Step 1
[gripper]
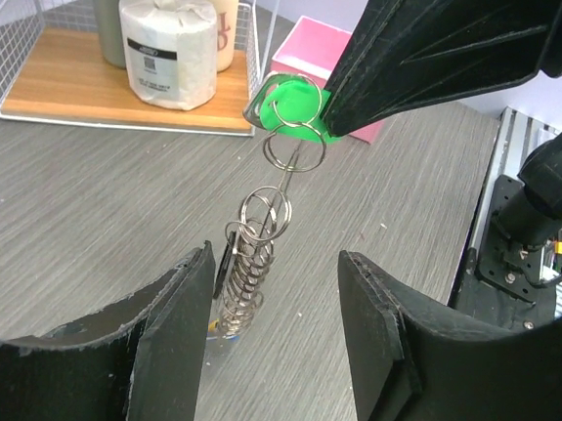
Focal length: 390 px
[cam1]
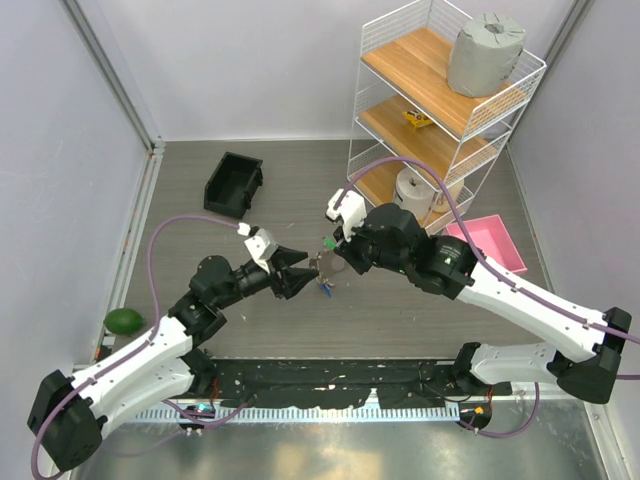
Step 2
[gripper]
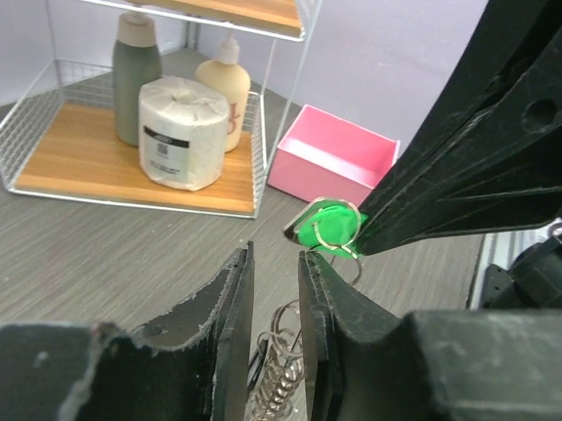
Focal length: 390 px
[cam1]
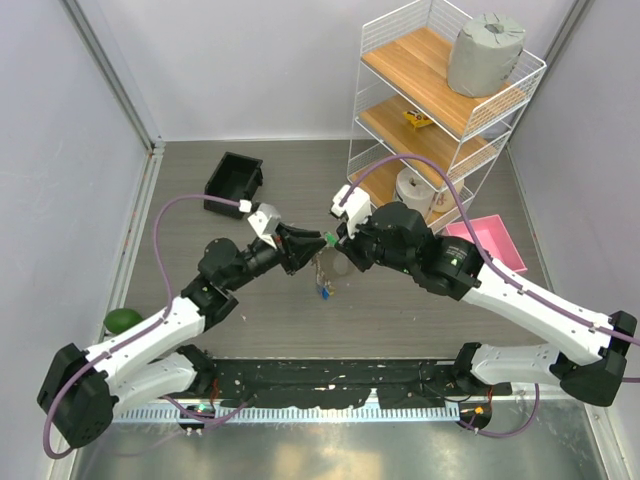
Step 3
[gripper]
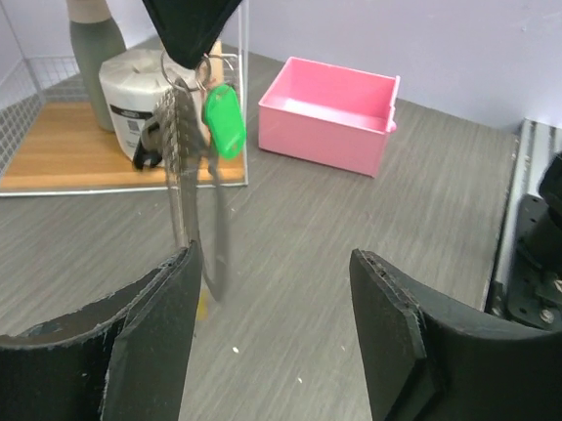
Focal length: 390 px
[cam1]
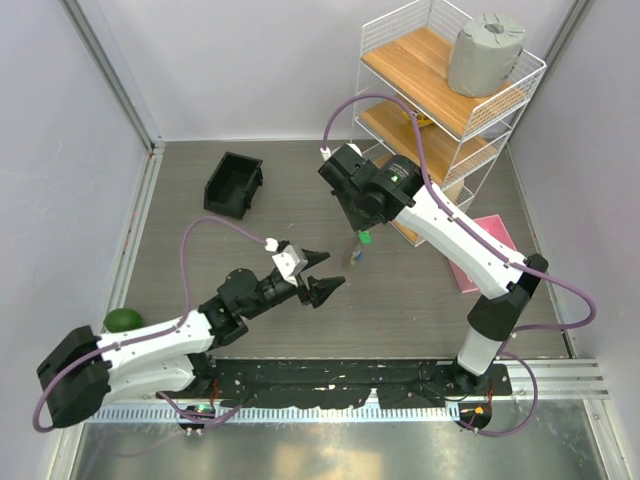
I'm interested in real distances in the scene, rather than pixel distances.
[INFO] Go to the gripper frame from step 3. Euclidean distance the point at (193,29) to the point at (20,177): 41 cm.
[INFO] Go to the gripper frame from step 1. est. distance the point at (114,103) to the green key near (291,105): 41 cm.
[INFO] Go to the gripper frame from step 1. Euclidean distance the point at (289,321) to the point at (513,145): 49 cm.
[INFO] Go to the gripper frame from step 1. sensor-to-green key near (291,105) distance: 14 cm.
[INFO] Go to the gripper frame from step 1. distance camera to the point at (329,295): 38 cm.
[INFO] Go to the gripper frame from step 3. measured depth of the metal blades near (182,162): 21 cm.
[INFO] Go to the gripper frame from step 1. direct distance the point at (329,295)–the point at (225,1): 38 cm.
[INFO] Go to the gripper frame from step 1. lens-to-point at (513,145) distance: 61 cm.
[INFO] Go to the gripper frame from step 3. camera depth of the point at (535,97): 61 cm.
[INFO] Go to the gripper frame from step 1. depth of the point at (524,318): 40 cm.
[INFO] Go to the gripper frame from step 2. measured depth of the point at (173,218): 49 cm.
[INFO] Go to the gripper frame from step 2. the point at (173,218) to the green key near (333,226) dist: 38 cm.
